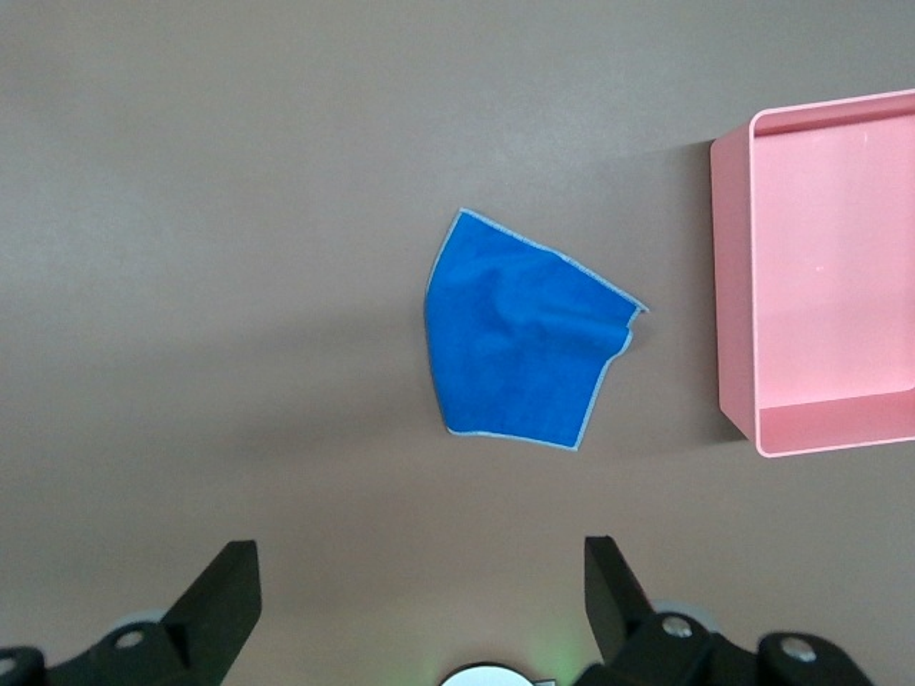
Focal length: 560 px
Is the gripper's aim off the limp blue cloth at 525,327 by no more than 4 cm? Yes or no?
no

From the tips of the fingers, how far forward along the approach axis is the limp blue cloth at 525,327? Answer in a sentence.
Along the tool axis, the limp blue cloth at 525,327 sits beyond the tool tip by 0.434 m.

